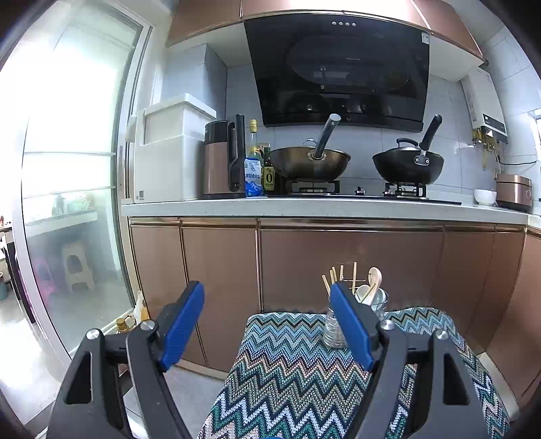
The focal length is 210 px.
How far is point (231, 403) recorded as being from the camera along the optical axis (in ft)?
0.903

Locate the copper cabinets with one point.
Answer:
(338, 263)

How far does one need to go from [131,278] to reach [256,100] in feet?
3.841

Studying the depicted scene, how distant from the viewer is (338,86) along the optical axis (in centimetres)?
67.9

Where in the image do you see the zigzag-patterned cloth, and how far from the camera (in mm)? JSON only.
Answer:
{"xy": [290, 368], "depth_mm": 369}

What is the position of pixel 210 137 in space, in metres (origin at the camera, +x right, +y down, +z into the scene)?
(-0.183, -0.285, 0.602)

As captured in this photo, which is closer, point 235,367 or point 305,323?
point 235,367

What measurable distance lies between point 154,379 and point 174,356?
0.024m

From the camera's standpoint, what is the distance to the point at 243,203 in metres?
0.556

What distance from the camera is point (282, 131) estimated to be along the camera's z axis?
1045mm

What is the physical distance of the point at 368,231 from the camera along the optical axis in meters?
0.503

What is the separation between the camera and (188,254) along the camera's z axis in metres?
0.635

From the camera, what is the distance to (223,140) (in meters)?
0.594

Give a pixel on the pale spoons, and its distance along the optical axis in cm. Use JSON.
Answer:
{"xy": [374, 286], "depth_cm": 42.8}

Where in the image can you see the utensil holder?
[338, 329]

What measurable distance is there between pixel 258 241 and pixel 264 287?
14.4 cm

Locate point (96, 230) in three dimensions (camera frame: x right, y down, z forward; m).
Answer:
(-0.791, 0.016, 0.715)

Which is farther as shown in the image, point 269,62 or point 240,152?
point 269,62

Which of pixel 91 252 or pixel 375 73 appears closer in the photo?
pixel 375 73

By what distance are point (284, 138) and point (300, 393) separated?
109.8cm

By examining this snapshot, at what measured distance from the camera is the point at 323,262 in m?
0.547
